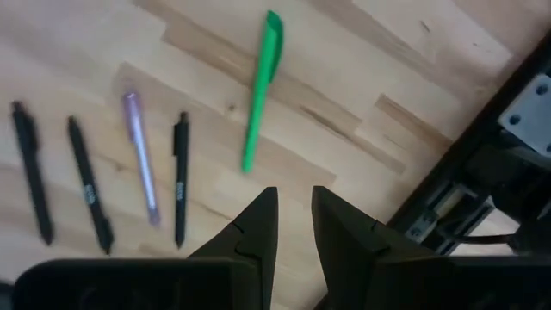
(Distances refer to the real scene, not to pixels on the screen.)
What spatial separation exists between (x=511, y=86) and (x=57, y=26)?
0.380 meters

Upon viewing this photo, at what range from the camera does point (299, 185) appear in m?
0.277

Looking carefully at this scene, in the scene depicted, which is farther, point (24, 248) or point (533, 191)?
point (24, 248)

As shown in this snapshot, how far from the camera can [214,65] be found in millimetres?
229

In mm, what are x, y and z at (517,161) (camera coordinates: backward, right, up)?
(-208, 183, -6)

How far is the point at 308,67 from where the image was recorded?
0.236 m

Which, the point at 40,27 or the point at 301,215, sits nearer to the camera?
the point at 40,27

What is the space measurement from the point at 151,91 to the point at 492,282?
247 millimetres

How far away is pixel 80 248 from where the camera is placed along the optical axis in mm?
286

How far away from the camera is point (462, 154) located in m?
0.250

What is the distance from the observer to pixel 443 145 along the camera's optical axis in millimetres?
273

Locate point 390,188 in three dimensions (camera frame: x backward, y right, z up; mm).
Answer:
(-286, 119, -35)

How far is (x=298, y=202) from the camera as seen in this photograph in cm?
28.5

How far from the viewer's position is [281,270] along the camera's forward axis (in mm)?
318

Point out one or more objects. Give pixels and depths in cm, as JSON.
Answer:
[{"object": "green pen", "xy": [262, 90], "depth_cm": 23.4}, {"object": "purple pen", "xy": [141, 155], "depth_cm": 24.6}]

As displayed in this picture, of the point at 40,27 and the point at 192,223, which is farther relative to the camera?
the point at 192,223

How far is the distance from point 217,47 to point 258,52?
33 mm

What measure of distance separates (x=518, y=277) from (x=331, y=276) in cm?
5.7
